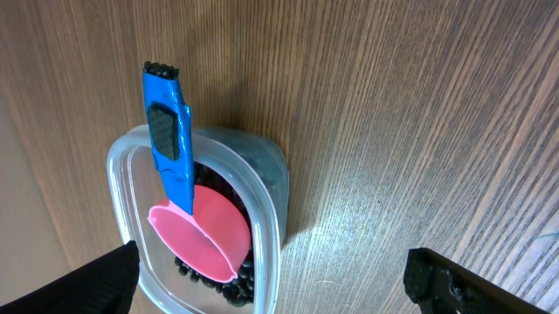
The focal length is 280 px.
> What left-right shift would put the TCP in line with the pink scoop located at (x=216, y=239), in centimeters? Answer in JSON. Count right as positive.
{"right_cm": -3.6}
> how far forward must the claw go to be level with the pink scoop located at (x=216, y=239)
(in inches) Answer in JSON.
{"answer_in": 2.4}
